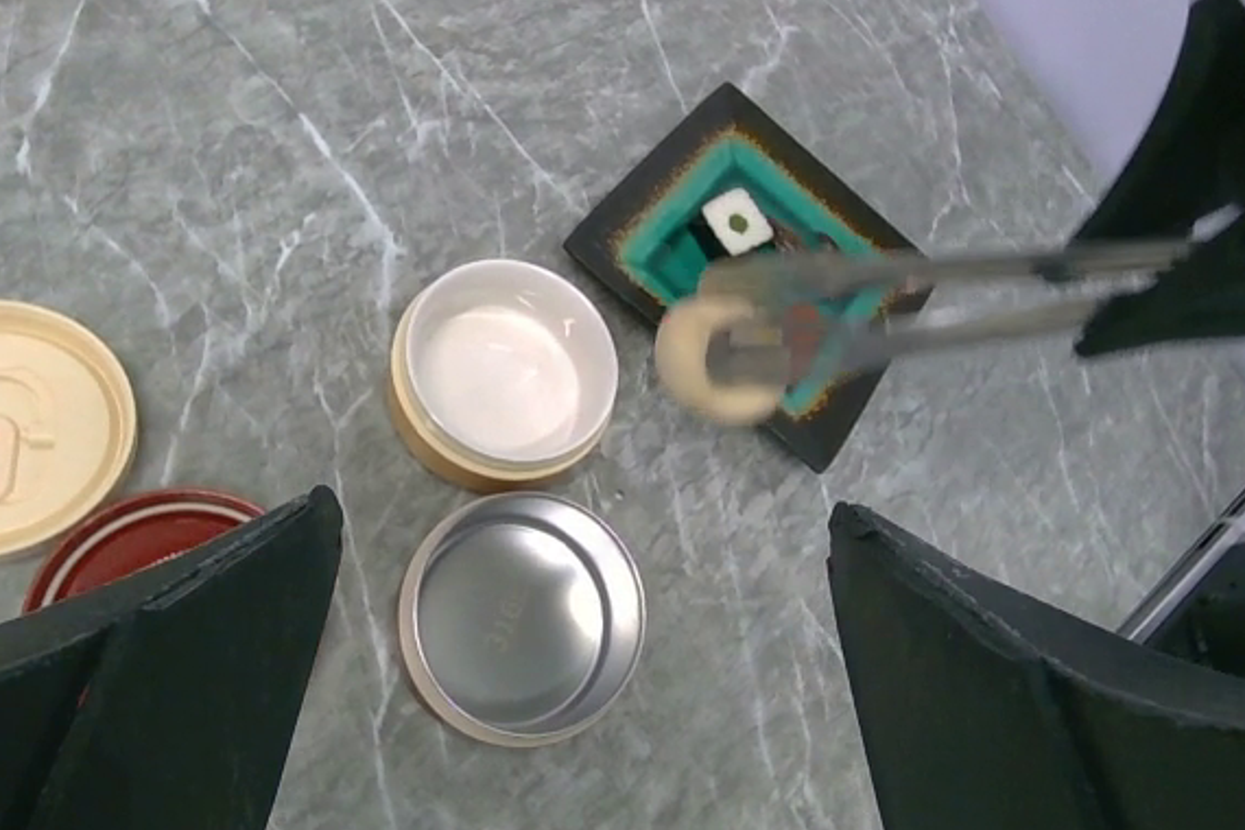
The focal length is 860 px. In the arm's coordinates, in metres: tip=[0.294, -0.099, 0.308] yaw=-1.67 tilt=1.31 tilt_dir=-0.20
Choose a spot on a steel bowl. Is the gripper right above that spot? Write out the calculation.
Steel bowl: at (523, 617)
Going straight down, the gripper lands at: (382, 686)
Gap right in the picture ≈ 0.062 m
Gap up in the picture ≈ 0.035 m
Picture right, in the arm's axes = (cos(yaw), sin(yaw)) = (cos(-1.67), sin(-1.67)) = (-0.099, -0.995)
Picture up, in the arm's axes = (-sin(yaw), cos(yaw)) = (0.995, -0.099)
Move = gap right * picture right + gap up * picture up = 0.062 * (-0.099, -0.995) + 0.035 * (0.995, -0.099) = (0.029, -0.065) m
Goal = tip + move = (0.294, -0.099) + (0.029, -0.065) = (0.323, -0.164) m
Length of the move = sqrt(0.029^2 + (-0.065)^2) = 0.071 m
Lined up (within 0.02 m)? 0.071 >= 0.02, so no
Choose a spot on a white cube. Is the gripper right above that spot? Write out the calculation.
White cube: at (737, 219)
Going straight down, the gripper lands at: (382, 686)
Gap right in the picture ≈ 0.180 m
Gap up in the picture ≈ 0.289 m
Picture right, in the arm's axes = (cos(yaw), sin(yaw)) = (cos(-1.67), sin(-1.67)) = (-0.099, -0.995)
Picture up, in the arm's axes = (-sin(yaw), cos(yaw)) = (0.995, -0.099)
Move = gap right * picture right + gap up * picture up = 0.180 * (-0.099, -0.995) + 0.289 * (0.995, -0.099) = (0.270, -0.208) m
Goal = tip + move = (0.294, -0.099) + (0.270, -0.208) = (0.564, -0.307) m
Length of the move = sqrt(0.270^2 + (-0.208)^2) = 0.341 m
Lined up (within 0.02 m)? 0.341 >= 0.02, so no
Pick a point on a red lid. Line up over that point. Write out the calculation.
Red lid: at (149, 529)
Going straight down, the gripper lands at: (382, 686)
Gap right in the picture ≈ -0.112 m
Gap up in the picture ≈ 0.060 m
Picture right, in the arm's axes = (cos(yaw), sin(yaw)) = (cos(-1.67), sin(-1.67)) = (-0.099, -0.995)
Picture up, in the arm's axes = (-sin(yaw), cos(yaw)) = (0.995, -0.099)
Move = gap right * picture right + gap up * picture up = -0.112 * (-0.099, -0.995) + 0.060 * (0.995, -0.099) = (0.071, 0.105) m
Goal = tip + move = (0.294, -0.099) + (0.071, 0.105) = (0.365, 0.006) m
Length of the move = sqrt(0.071^2 + 0.105^2) = 0.127 m
Lined up before the move (within 0.02 m)? 0.127 >= 0.02, so no
